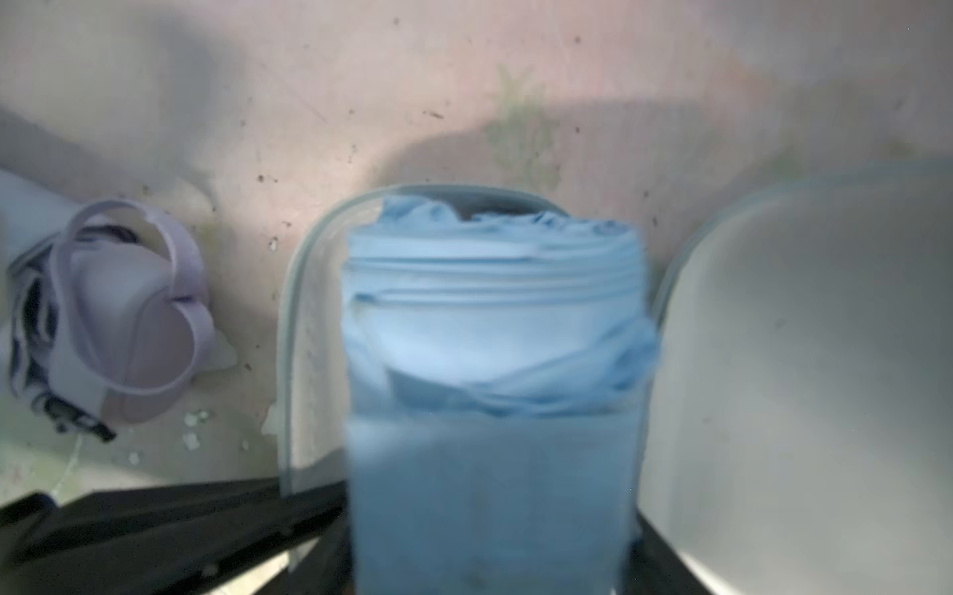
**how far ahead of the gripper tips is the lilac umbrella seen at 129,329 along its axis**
2.3 cm

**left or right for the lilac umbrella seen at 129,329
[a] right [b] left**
b

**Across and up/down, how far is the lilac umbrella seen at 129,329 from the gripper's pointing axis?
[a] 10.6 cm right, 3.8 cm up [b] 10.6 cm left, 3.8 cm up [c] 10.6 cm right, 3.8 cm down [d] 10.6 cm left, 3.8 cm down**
b

